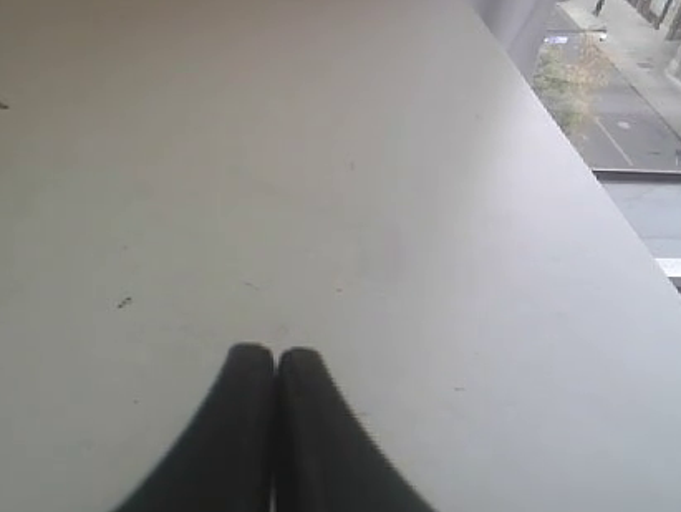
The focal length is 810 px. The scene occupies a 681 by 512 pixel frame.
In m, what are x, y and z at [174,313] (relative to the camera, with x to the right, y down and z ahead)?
(-0.069, 0.024, 0.339)

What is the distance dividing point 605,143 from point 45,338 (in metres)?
2.00

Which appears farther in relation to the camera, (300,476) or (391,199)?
(391,199)

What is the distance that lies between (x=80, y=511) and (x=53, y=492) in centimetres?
1.2

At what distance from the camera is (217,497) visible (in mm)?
78

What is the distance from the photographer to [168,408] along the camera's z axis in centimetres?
30.3

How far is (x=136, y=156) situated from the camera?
1.381 feet

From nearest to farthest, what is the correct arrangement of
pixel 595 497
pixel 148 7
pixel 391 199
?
1. pixel 595 497
2. pixel 391 199
3. pixel 148 7

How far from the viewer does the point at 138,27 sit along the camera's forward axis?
53.5cm

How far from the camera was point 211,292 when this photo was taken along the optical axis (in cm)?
35.1

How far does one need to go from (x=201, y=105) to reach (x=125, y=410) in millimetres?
223

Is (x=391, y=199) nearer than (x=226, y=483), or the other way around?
(x=226, y=483)

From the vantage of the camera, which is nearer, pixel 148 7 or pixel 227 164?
pixel 227 164

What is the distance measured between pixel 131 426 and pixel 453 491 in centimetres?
11.4

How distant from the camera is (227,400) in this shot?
99 mm

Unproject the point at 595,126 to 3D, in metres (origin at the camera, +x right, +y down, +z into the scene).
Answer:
(0.664, -0.340, 2.179)

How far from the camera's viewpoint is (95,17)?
1.764 ft

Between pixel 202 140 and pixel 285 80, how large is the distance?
0.09 m

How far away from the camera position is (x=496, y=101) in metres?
0.52

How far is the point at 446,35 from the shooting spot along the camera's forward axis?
0.59 metres

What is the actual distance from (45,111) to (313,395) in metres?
0.39

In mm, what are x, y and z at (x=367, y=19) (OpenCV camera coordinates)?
(20, -175, 594)

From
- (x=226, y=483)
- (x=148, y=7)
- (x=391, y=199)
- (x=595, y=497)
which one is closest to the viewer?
(x=226, y=483)
